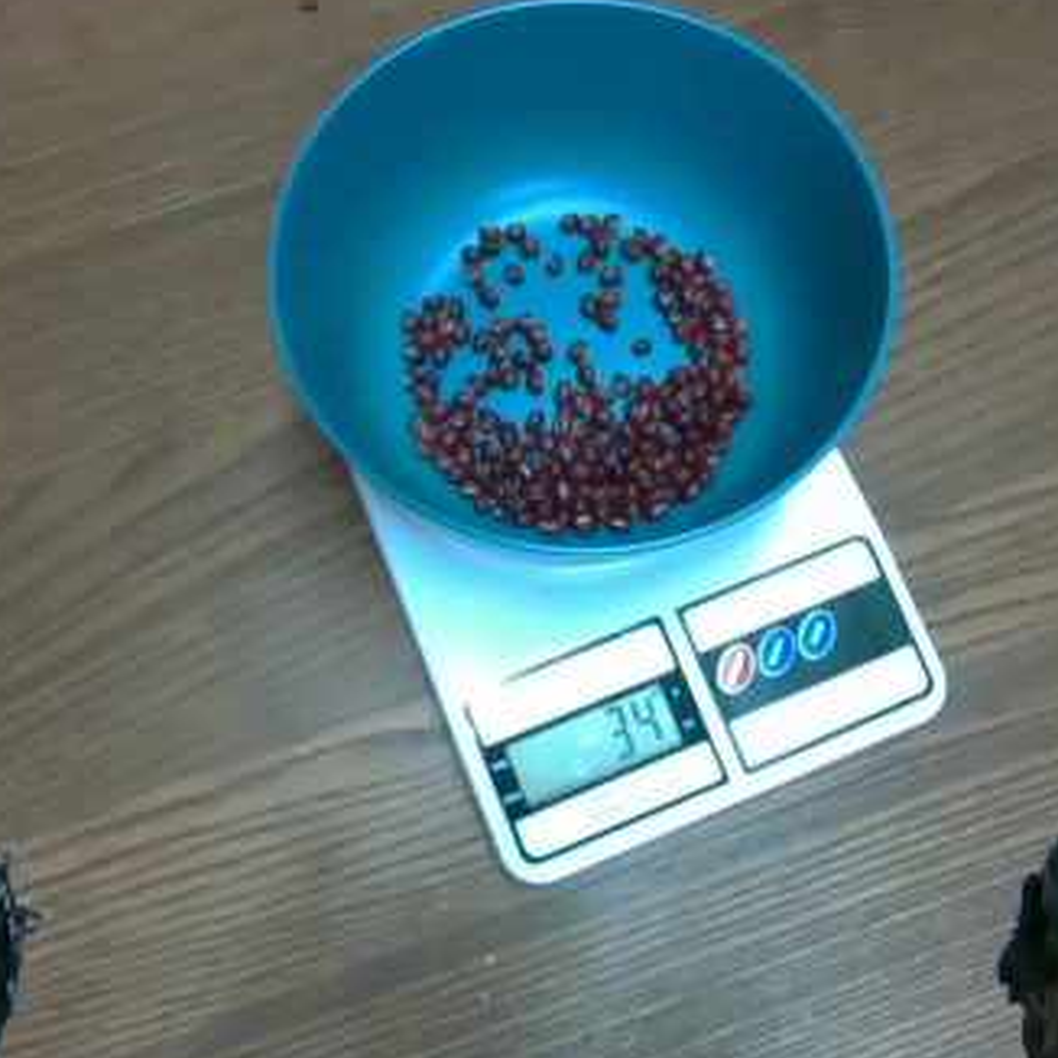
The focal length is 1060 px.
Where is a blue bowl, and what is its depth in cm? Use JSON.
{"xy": [368, 251], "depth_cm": 32.3}
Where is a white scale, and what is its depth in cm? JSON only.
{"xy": [787, 650], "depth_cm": 33.5}
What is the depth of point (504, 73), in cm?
31.6
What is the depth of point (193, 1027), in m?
0.320
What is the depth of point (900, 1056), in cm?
31.9
